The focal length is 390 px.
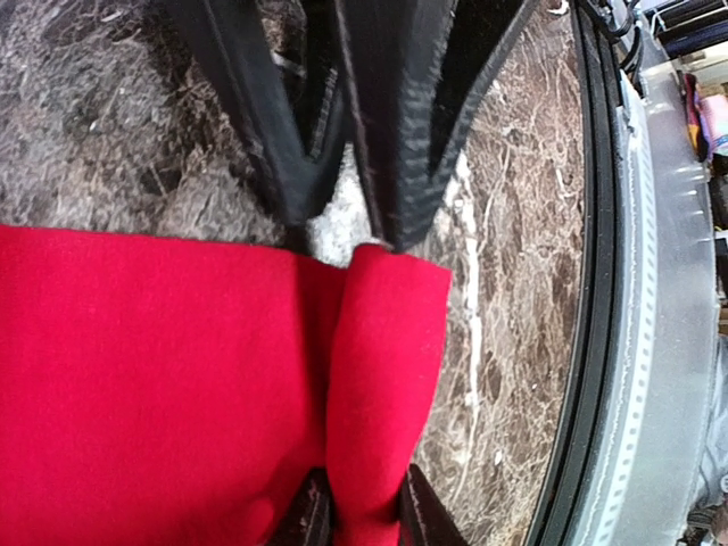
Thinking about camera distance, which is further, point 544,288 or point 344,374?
point 544,288

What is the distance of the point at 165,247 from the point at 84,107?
1.66 inches

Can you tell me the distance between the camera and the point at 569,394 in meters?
0.162

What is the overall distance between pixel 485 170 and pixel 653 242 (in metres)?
0.203

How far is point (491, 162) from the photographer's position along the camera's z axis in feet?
0.472

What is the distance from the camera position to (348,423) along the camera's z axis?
0.079m

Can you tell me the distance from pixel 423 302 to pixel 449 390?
51mm

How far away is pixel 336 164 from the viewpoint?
94mm

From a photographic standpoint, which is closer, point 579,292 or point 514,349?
point 514,349

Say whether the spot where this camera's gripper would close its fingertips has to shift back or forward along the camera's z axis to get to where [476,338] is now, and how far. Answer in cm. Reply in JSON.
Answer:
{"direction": "forward", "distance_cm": 4.0}

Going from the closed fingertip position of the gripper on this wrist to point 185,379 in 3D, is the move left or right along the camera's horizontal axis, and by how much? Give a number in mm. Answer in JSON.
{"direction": "left", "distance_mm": 39}

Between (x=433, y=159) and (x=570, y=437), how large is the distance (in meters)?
0.165

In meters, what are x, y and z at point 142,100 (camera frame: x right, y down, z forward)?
(-0.053, -0.043, 0.081)

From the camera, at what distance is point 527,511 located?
14.3 cm

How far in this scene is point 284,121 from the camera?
76 millimetres

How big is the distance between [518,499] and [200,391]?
0.460 ft

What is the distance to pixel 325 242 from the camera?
4.10 inches

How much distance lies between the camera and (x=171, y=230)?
0.275ft

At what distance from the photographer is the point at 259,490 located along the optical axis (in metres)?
0.084

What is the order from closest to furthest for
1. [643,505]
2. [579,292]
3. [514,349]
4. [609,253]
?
[514,349] < [579,292] < [609,253] < [643,505]

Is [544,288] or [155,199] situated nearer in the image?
[155,199]

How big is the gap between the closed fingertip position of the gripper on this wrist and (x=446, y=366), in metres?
0.048

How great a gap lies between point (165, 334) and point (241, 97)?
0.171 ft

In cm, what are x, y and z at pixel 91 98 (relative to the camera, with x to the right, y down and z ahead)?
(-6.5, -4.3, 7.4)

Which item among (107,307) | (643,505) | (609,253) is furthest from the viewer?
(643,505)

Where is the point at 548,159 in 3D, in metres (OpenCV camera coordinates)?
(0.094, -0.056, 0.168)

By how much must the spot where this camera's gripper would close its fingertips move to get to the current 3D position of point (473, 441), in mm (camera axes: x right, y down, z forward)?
(40, 8, 36)
